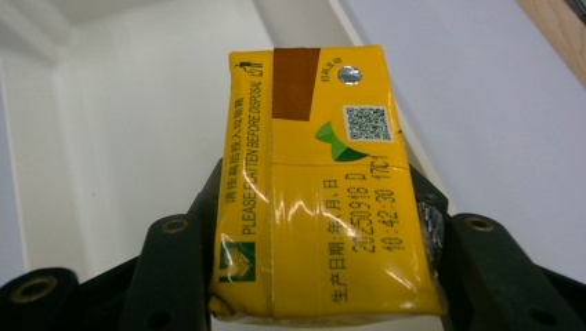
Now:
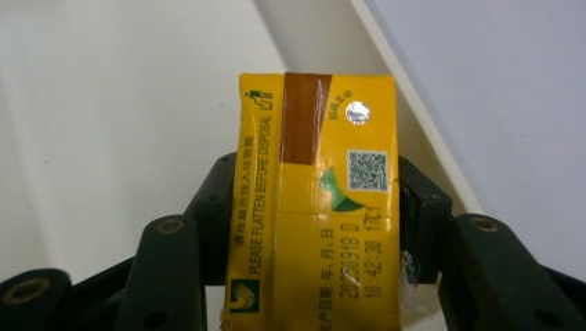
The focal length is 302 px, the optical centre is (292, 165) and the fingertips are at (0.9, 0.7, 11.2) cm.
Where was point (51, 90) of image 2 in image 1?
[100, 126]
